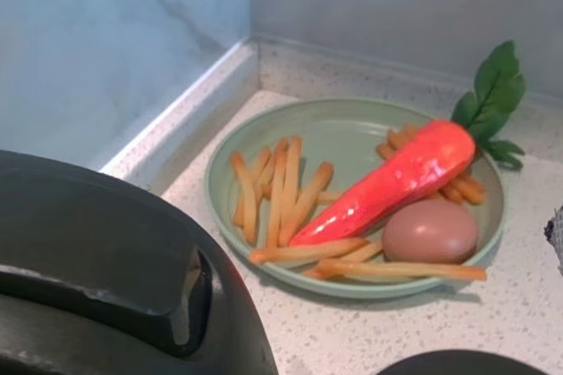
> Locate the egg first; is the green plate at <340, 124> on its left or right side in the image?
Left.
> As seen in the frame, should the egg be carried up or down to reach the green plate at <340, 124>?
Up.
> Please say whether the egg is too wide for gripper fingers that open to 20 mm. Answer yes or no.
Yes.
